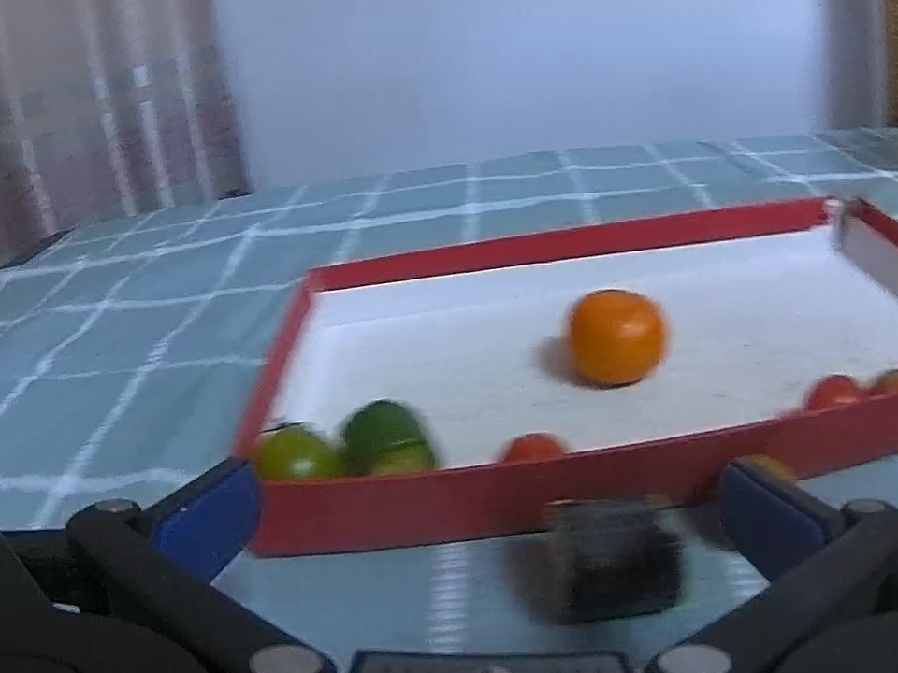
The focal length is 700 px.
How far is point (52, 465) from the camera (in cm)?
27.3
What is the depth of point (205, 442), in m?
0.283
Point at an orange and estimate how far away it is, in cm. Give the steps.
Pixel: (616, 330)
Endpoints: (568, 337), (665, 337)
Size in pixels = 665 - 568 = 97 px
True size ≈ 4.1 cm
Distance = focal length * true size / size in pixels = 700 * 4.1 / 97 = 29.6 cm
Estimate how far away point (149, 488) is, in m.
0.253
